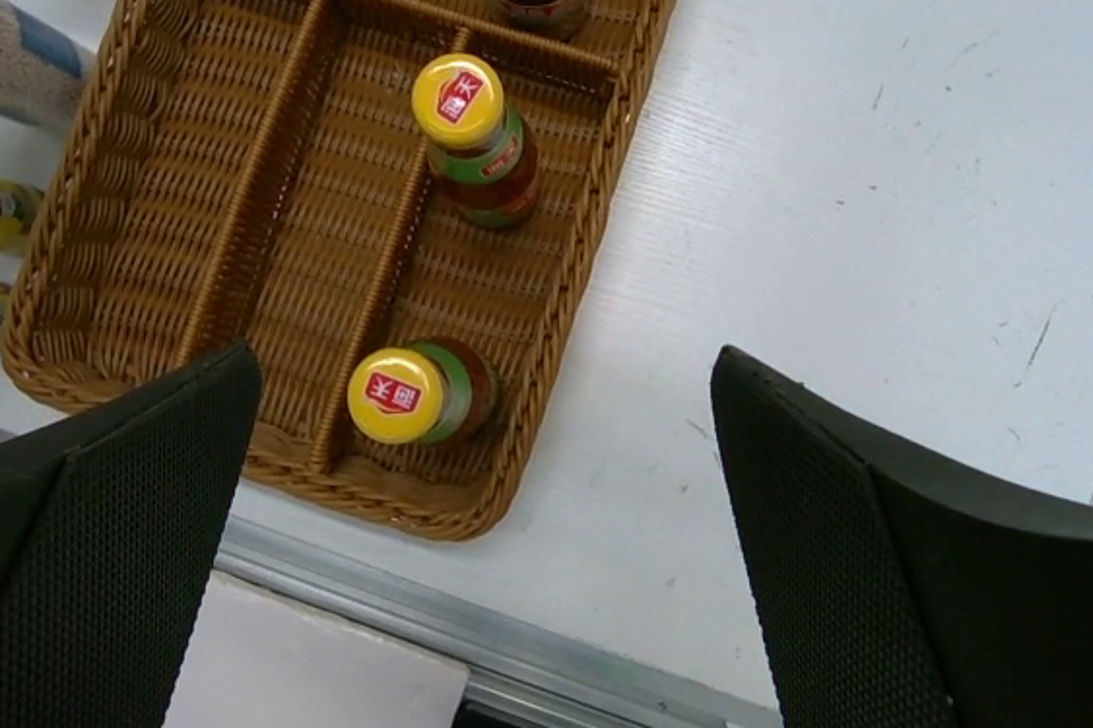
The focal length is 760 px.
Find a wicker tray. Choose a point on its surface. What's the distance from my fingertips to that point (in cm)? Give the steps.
Where the fingertips would meet: at (482, 360), depth: about 14.9 cm
Wicker tray: at (245, 195), depth: about 41.6 cm
Ahead = object depth - fingertip depth = 41.6 - 14.9 = 26.7 cm
Right of the fingertips: about -14.1 cm
Down from the fingertips: about -6.1 cm
Total distance = sqrt(ahead^2 + right^2 + down^2) = sqrt(26.7^2 + (-14.1)^2 + (-6.1)^2) = 30.8 cm
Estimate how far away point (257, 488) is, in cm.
46.2
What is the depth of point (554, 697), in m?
0.448
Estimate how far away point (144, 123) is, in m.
0.458
